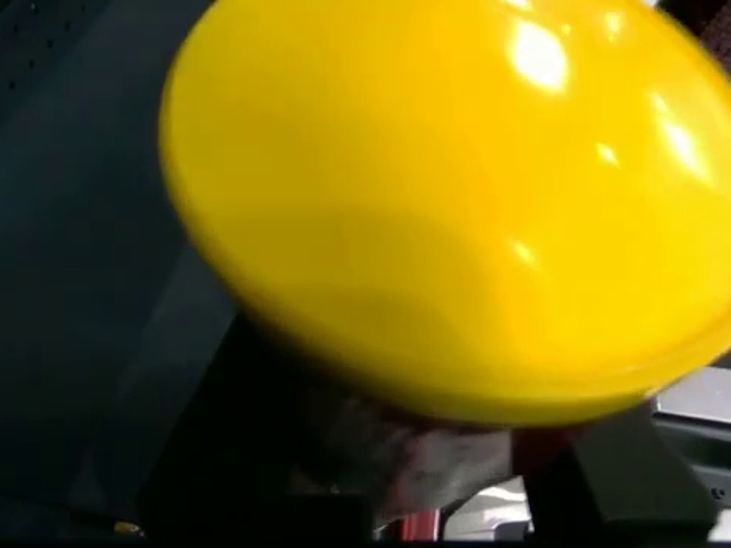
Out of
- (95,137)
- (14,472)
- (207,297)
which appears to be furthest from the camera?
(95,137)

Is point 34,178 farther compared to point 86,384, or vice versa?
point 34,178

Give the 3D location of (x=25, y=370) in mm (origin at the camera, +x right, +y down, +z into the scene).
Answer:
(-161, 46, 233)

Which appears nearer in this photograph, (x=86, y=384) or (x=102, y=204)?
(x=86, y=384)

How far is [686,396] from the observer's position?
402mm

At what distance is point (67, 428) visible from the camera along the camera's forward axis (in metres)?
0.222

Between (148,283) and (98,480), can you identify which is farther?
(148,283)

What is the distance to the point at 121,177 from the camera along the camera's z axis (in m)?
0.304

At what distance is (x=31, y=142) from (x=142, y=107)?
7.1cm

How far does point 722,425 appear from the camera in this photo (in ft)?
1.281

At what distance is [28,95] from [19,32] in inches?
2.02

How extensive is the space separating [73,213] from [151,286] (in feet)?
0.230

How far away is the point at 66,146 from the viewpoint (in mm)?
313

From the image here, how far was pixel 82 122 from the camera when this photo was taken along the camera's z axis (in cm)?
32.7

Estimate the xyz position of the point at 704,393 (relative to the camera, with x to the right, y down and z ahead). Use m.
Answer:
(0.270, 0.096, 0.404)

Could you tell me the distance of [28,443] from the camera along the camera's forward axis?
217 millimetres

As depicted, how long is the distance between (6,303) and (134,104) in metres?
0.161

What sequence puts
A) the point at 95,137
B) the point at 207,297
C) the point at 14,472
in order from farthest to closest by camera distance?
the point at 95,137 → the point at 207,297 → the point at 14,472

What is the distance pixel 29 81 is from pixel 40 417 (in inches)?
9.68

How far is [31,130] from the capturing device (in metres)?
0.318

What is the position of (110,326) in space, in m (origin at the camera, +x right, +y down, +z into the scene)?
(-0.128, 0.027, 0.250)

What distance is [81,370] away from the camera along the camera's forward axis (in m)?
0.237
